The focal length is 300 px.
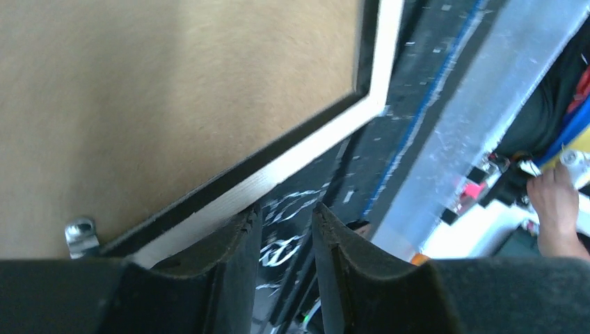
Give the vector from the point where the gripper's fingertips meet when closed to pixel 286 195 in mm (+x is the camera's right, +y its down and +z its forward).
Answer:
(1, -2, 30)

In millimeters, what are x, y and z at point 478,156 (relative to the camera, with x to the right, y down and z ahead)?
(369, -25, 583)

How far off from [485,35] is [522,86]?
34.1 cm

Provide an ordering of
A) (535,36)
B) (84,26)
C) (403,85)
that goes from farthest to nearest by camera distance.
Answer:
(535,36) > (403,85) > (84,26)

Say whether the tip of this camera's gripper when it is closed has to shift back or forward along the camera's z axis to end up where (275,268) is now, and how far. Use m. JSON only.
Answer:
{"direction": "forward", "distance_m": 0.076}

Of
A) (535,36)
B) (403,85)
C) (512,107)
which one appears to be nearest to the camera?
(403,85)

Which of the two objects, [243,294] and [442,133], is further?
[442,133]

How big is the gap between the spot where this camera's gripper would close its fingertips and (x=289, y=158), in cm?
2.3

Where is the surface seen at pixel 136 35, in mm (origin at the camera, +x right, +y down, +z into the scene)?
(-42, -37, 81)

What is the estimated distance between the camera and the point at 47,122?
0.08 metres

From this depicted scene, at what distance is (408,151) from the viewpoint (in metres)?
0.28

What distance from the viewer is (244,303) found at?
0.09 metres

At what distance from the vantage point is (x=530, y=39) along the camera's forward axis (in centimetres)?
36.8

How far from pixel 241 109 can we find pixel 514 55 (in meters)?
0.39

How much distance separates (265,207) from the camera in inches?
6.74

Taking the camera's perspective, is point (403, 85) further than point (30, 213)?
Yes

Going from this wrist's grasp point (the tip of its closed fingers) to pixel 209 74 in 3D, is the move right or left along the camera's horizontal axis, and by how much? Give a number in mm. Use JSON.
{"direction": "left", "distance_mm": 25}

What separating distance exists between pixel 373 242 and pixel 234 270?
339mm

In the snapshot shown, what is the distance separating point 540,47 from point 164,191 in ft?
1.80

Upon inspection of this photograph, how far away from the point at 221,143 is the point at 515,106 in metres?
0.66

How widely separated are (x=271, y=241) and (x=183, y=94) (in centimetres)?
12.4

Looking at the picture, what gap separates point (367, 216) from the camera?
308 millimetres

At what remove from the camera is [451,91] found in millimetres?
271

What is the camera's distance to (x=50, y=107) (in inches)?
3.01

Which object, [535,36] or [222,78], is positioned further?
[535,36]

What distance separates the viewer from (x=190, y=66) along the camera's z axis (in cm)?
9.6

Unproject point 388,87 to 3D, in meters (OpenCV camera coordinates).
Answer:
(0.064, -0.054, 0.195)
